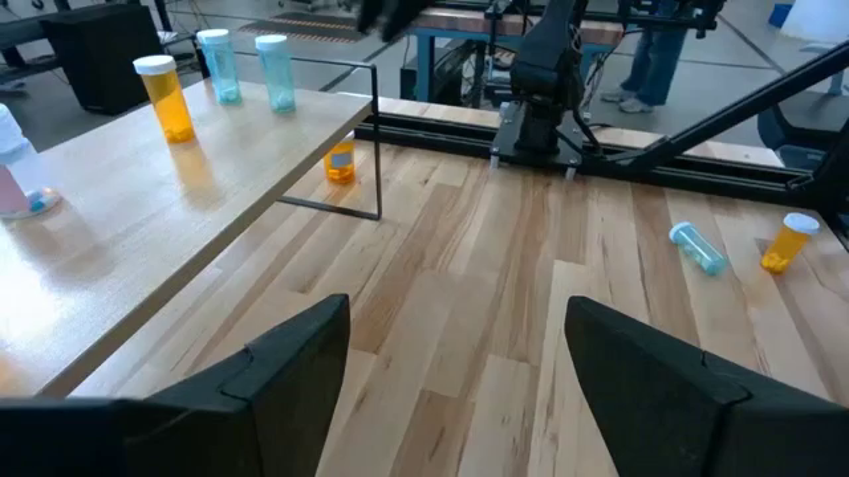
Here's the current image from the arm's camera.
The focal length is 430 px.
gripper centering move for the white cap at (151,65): 211 mm left, 71 mm up
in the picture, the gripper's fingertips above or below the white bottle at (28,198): below
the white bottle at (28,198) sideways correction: 254 mm left
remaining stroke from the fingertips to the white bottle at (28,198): 155 mm
